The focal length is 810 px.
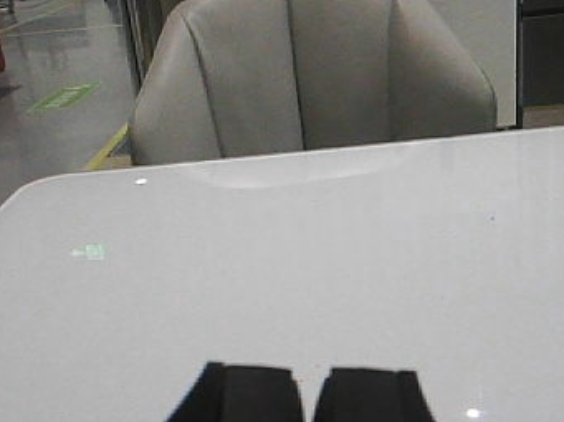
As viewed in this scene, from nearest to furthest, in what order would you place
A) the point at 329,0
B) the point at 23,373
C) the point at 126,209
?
the point at 23,373 < the point at 126,209 < the point at 329,0

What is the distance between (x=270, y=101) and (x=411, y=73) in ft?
0.666

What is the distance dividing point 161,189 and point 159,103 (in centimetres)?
26.1

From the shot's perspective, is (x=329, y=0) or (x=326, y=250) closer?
(x=326, y=250)

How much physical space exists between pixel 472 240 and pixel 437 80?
505 millimetres

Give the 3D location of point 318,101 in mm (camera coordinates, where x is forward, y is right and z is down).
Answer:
(1175, 53, -157)

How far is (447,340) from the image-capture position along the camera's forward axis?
0.493m

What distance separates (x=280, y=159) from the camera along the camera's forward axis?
903mm

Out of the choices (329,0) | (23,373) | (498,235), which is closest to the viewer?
(23,373)

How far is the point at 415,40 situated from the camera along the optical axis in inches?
43.70

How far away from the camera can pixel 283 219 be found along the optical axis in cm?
72.5

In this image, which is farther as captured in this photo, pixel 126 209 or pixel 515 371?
pixel 126 209

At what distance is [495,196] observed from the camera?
0.717 metres

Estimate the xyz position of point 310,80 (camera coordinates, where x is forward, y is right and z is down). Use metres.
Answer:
(1.175, 0.041, -0.188)

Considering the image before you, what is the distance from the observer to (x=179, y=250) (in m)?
0.682

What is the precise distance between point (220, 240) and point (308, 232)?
0.076 metres

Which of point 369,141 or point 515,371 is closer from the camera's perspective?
point 515,371

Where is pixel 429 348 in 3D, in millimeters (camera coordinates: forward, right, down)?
(485, 89, 83)

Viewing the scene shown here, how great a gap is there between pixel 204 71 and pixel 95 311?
605mm

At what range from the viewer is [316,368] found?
0.480 metres

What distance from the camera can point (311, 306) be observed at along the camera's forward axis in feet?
1.823

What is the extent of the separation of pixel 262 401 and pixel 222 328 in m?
0.444

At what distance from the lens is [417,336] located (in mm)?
501
